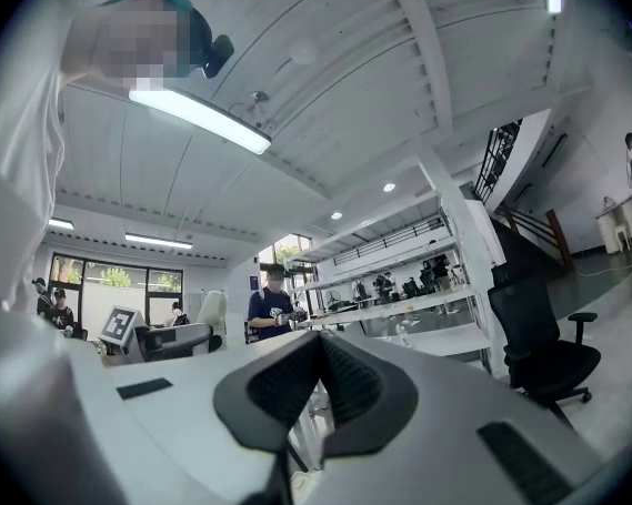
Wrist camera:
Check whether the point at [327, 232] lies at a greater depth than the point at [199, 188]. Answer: yes
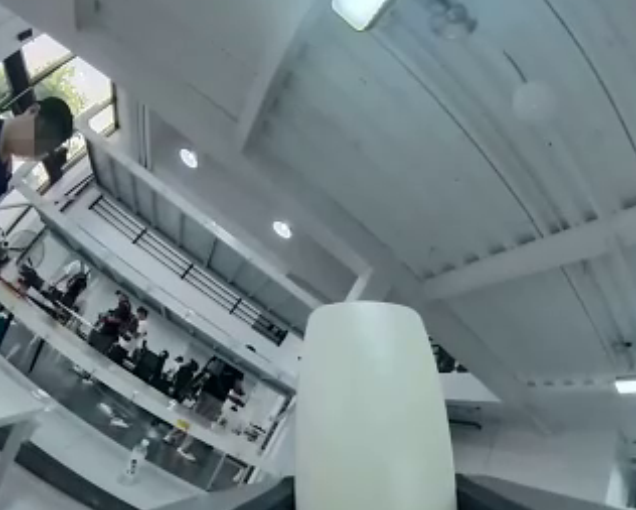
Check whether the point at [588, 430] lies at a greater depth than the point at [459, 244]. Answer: yes
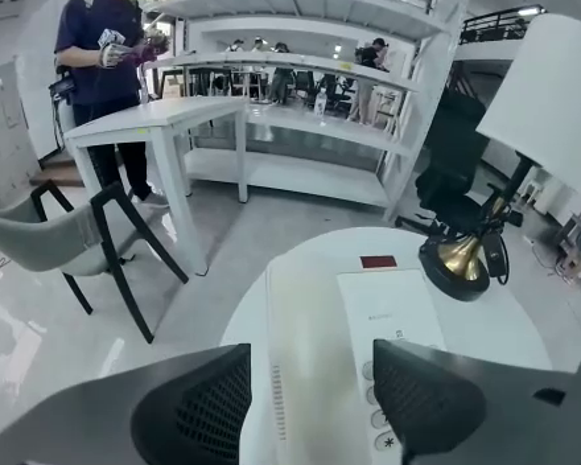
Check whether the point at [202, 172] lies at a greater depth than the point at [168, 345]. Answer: yes
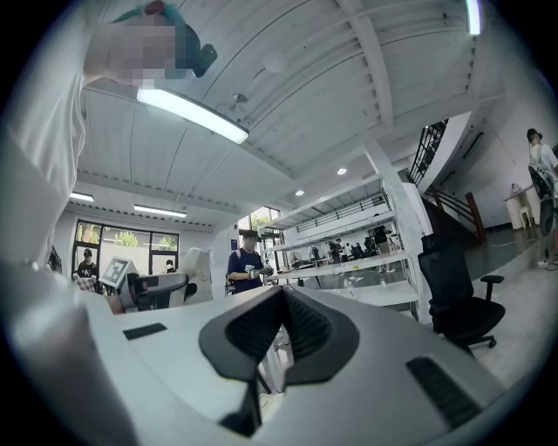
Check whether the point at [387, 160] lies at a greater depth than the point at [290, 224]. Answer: no
